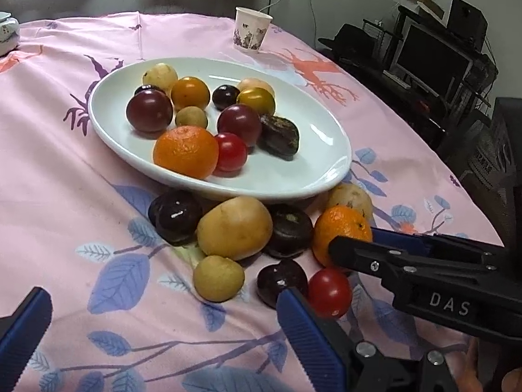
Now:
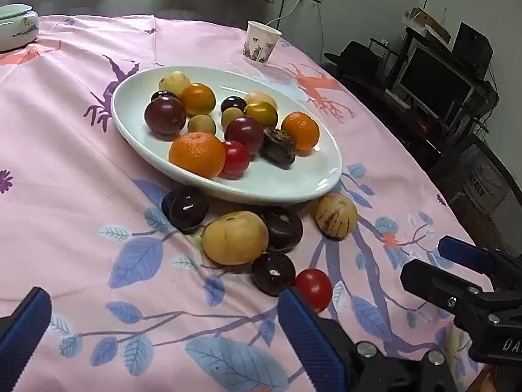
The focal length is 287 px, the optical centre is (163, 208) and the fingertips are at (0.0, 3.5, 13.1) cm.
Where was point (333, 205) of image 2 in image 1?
[345, 197]
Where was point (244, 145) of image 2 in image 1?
[239, 136]
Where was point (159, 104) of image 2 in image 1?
[142, 99]
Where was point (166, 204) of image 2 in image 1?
[153, 212]
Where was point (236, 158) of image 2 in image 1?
[231, 152]
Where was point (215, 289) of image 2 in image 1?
[214, 310]
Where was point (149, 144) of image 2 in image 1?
[132, 145]
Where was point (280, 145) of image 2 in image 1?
[280, 134]
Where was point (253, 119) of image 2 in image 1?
[248, 107]
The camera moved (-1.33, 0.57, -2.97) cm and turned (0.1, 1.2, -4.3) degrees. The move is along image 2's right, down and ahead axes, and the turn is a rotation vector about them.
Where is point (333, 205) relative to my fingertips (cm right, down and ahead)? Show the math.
In image 1: (345, 197)
Lens distortion: too large to triangulate
Depth by eye ≈ 22.1 cm
Right of the camera ≈ 15.0 cm
Down from the camera ≈ -0.3 cm
Offset = (right, down, depth) − fingertips = (15.0, -0.3, 22.1) − (0.0, 3.5, 13.1) = (15.0, -3.8, 9.0) cm
If I closed now, would that point be between the fingertips? no
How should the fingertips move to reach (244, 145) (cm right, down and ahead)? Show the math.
In image 1: (239, 136)
Lens distortion: small
Corrected for the turn = (239, 136) rotated by (-0.1, -1.2, 4.3) degrees = (238, 143)
Disparity in x = 238 − 244 = -6 px, too small to triangulate
Depth by eye ≈ 26.0 cm
Right of the camera ≈ 7.7 cm
Down from the camera ≈ -6.0 cm
Offset = (right, down, depth) − fingertips = (7.7, -6.0, 26.0) − (0.0, 3.5, 13.1) = (7.7, -9.5, 12.9) cm
If I closed now, would that point be between the fingertips? no
